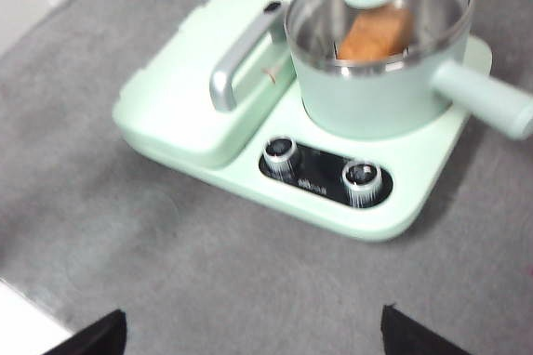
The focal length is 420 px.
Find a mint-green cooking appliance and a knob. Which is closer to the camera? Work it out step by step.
Mint-green cooking appliance: at (213, 109), depth: about 43.6 cm
Knob: at (362, 176), depth: about 36.2 cm
Compare the depths: 36.2 < 43.6
Closer: knob
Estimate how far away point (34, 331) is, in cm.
46.1
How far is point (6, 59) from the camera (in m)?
0.791
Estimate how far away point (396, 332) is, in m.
0.108
